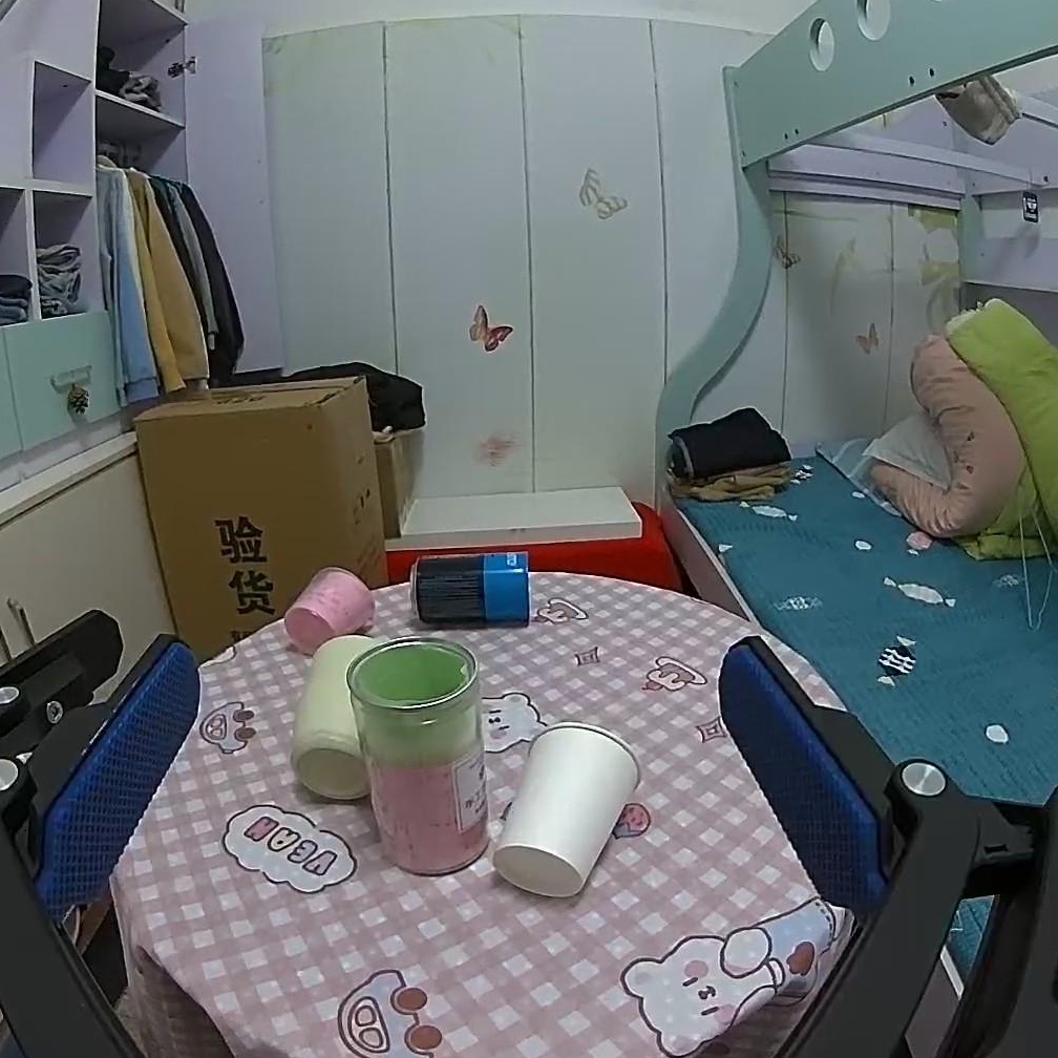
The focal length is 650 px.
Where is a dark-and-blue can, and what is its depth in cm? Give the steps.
Position in the image: (471, 588)
Edges: (411, 594), (531, 588)
Apparent size = √((531 - 411)² + (594 - 588)²) = 120 px
Physical size ≈ 11.3 cm
Distance = focal length × physical size / apparent size = 650 × 11.3 / 120 = 61.2 cm
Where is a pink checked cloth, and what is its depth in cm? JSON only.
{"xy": [456, 964], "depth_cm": 26.3}
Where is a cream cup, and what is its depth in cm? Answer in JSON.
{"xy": [332, 727], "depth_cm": 38.2}
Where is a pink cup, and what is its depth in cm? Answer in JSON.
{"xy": [325, 610], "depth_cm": 57.2}
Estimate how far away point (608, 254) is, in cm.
177.5
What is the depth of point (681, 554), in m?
1.648
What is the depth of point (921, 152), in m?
1.221
